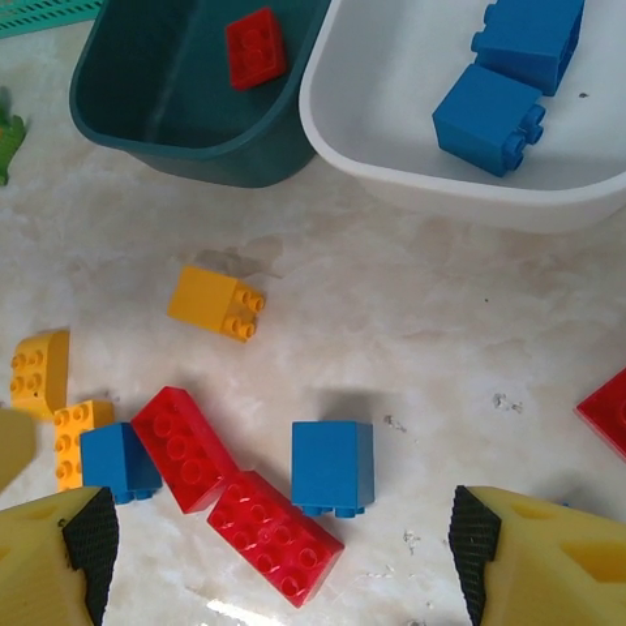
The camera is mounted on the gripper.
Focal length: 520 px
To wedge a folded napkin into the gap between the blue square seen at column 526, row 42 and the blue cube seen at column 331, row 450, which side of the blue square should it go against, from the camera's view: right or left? left
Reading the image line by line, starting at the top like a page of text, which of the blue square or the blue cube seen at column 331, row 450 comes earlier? the blue square
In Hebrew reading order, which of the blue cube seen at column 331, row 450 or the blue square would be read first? the blue square
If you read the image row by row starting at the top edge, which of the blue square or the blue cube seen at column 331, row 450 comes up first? the blue square
